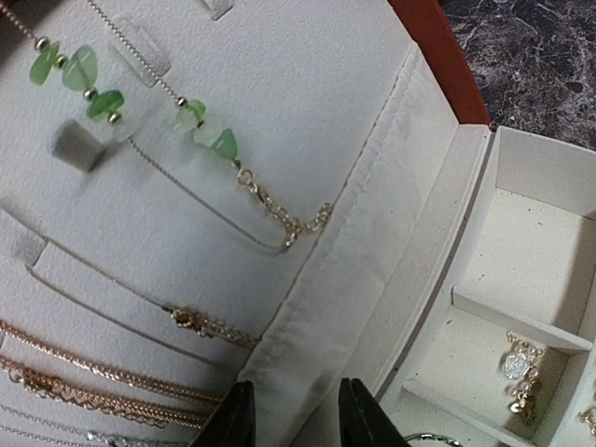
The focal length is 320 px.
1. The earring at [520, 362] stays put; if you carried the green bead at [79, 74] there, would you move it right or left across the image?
Right.
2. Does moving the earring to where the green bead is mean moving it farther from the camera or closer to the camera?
Closer.
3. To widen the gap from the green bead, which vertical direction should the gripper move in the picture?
Down.
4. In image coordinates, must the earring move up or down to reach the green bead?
Up.
